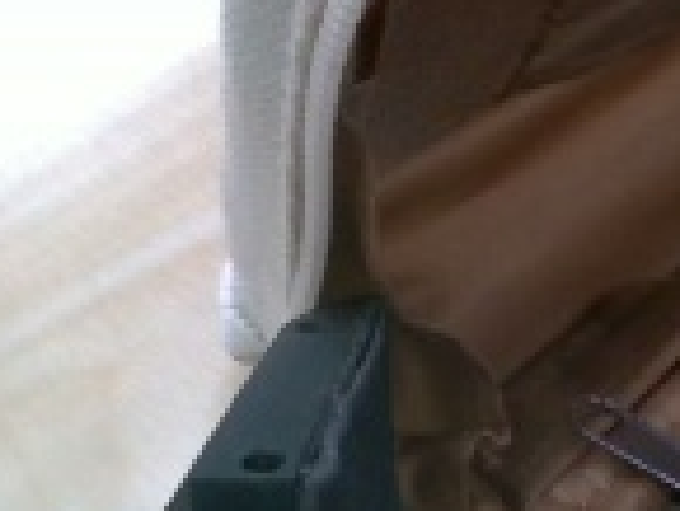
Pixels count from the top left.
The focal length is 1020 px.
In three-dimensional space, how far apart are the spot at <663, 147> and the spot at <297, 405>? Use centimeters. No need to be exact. Around 10 centimeters
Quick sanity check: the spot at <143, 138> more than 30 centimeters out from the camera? No
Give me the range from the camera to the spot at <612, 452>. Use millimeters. Around 122 millimeters
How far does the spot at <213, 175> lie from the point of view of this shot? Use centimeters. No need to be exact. Around 19 centimeters
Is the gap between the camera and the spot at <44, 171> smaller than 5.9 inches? No
